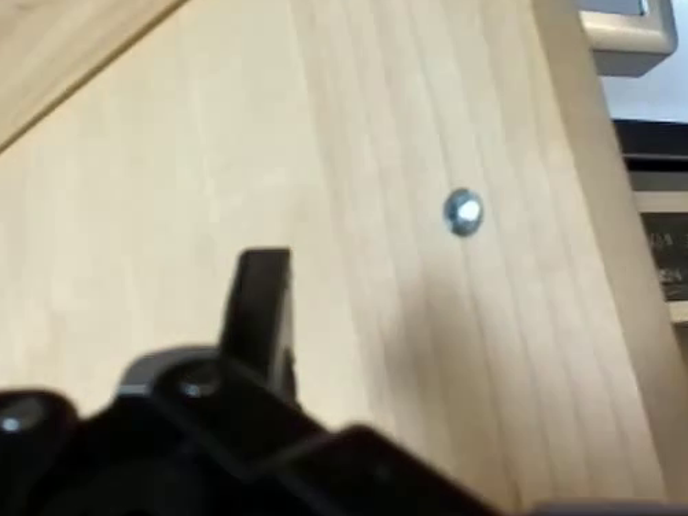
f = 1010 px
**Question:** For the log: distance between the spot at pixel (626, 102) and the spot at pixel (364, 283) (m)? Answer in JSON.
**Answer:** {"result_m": 1.065}

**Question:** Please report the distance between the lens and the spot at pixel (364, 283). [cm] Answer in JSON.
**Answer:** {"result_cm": 19.1}

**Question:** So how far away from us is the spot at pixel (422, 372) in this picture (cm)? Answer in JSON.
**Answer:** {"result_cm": 18.0}

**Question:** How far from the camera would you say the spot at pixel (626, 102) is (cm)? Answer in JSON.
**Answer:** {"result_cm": 118.4}

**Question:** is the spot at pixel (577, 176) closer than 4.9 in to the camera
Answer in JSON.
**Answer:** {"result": false}

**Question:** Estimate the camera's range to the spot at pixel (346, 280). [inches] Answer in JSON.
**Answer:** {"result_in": 7.7}

